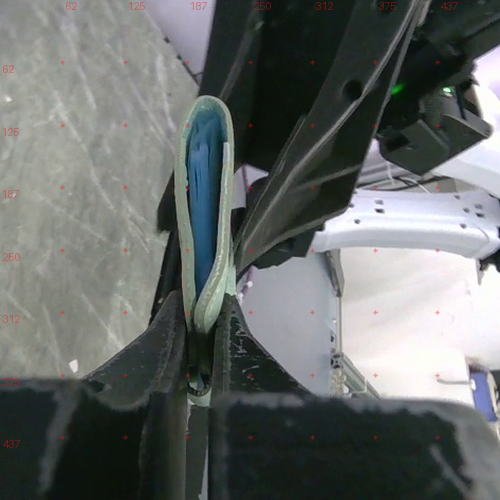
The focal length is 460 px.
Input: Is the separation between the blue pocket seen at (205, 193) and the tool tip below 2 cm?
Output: no
